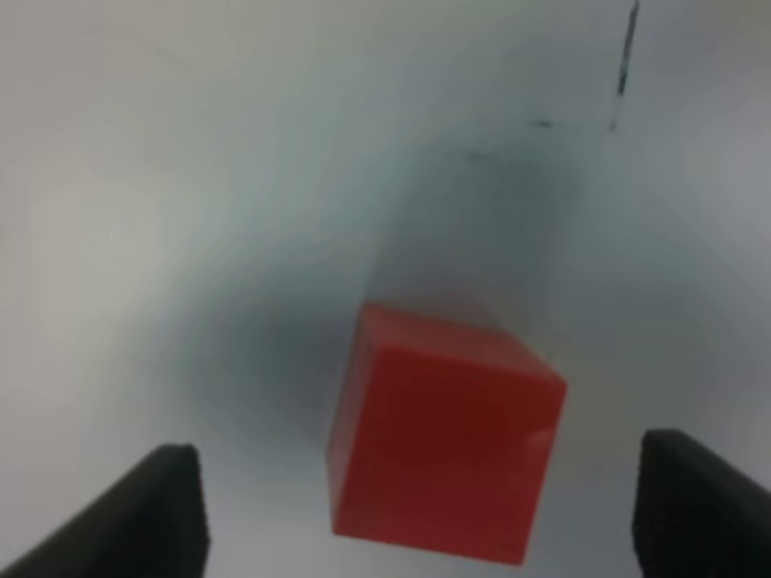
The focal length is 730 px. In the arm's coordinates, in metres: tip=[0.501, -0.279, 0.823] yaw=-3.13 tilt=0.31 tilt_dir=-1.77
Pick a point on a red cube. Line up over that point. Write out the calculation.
Red cube: at (446, 452)
Where the gripper would land: (389, 434)
Gap right in the image: about 0.011 m
Gap up in the image: about -0.004 m
Image right, in the arm's axes = (cos(yaw), sin(yaw)) = (cos(-3.13), sin(-3.13)) = (-1.000, -0.012)
Image up, in the arm's axes = (-sin(yaw), cos(yaw)) = (0.012, -1.000)
Move = gap right * image right + gap up * image up = 0.011 * (-1.000, -0.012) + (-0.004) * (0.012, -1.000) = (-0.011, 0.004) m
Goal = tip + move = (0.501, -0.279) + (-0.011, 0.004) = (0.490, -0.275) m
Distance to move = sqrt((-0.011)^2 + 0.004^2) = 0.012 m
Already lined up (within 0.02 m)? 0.012 < 0.02, so yes
